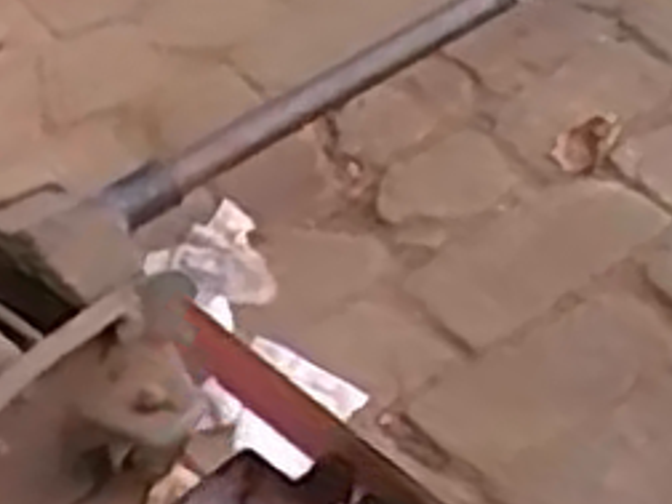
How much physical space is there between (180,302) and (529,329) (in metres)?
0.296

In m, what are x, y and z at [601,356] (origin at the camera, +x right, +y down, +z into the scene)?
(0.223, 0.087, 1.383)

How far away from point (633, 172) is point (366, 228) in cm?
25.2

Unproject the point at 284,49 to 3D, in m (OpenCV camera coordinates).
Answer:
(-0.050, -0.201, 1.693)

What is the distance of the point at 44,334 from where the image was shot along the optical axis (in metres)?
1.305

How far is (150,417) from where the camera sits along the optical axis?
1.281m

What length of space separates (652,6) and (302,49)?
1.166 feet

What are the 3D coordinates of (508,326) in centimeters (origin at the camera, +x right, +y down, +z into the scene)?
(14.9, 6.5, 143.8)

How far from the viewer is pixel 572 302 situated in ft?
4.658

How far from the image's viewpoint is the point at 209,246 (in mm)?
1522

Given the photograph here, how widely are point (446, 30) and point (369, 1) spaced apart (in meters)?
0.164

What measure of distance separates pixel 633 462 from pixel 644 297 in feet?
0.580

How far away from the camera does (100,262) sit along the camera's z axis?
1394 mm

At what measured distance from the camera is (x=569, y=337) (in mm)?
1401

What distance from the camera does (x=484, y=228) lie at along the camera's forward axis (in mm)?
1505

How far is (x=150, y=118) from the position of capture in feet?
5.518

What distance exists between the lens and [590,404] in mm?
1351

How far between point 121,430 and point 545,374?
0.353 m
